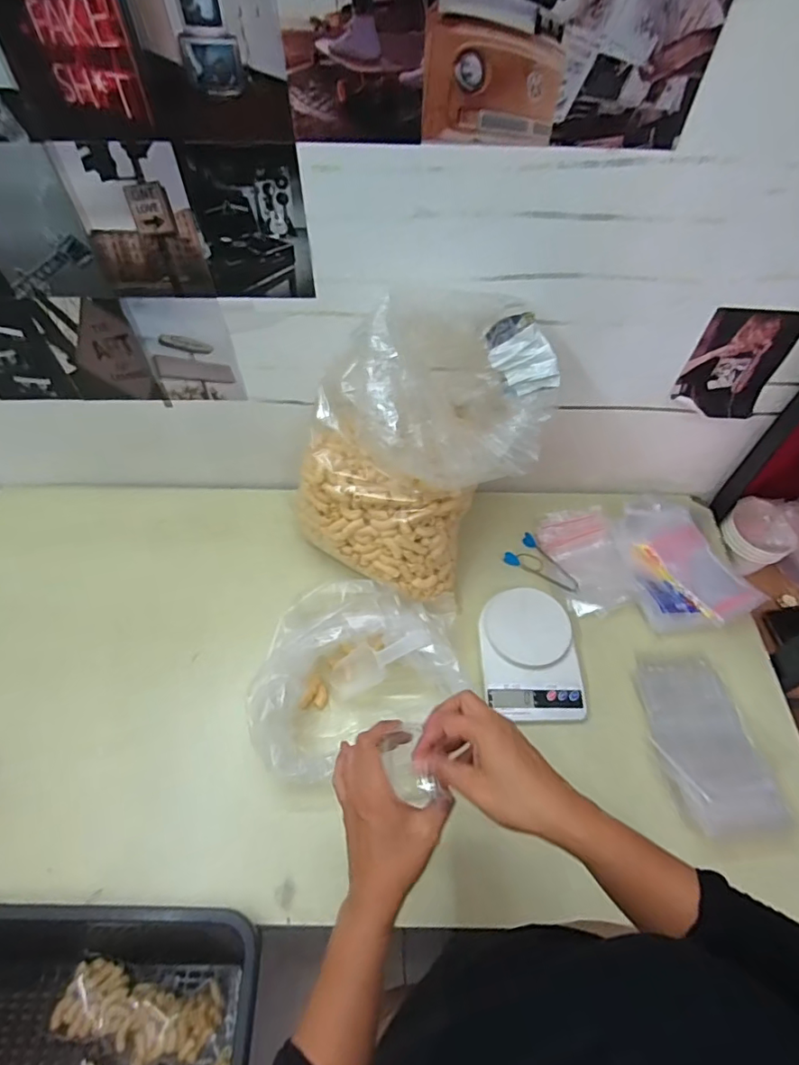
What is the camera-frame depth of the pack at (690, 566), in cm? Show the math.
Opposite edges: (625, 509), (727, 623)
True span across the view: about 23.2 cm
Span in the image = sqrt((727 - 625)^2 + (623 - 509)^2) = 153 px
Focal length: about 530 px
Depth = focal length * true span / span in the image = 530 * 23.2 / 153 = 80.4 cm
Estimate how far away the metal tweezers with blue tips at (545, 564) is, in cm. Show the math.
Opposite edges: (521, 539), (573, 593)
True span across the view: about 11.4 cm
Span in the image = sqrt((573 - 521)^2 + (593 - 539)^2) = 75 px
Depth = focal length * true span / span in the image = 530 * 11.4 / 75 = 80.6 cm
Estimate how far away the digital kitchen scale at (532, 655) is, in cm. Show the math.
Opposite edges: (532, 588), (532, 723)
True span across the view: about 18.4 cm
Span in the image = 723 - 588 = 135 px
Depth = focal length * true span / span in the image = 530 * 18.4 / 135 = 72.2 cm
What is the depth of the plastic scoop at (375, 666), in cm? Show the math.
Opposite edges: (335, 694), (421, 629)
True span across the view: about 14.1 cm
Span in the image = sqrt((421 - 335)^2 + (694 - 629)^2) = 108 px
Depth = focal length * true span / span in the image = 530 * 14.1 / 108 = 69.2 cm
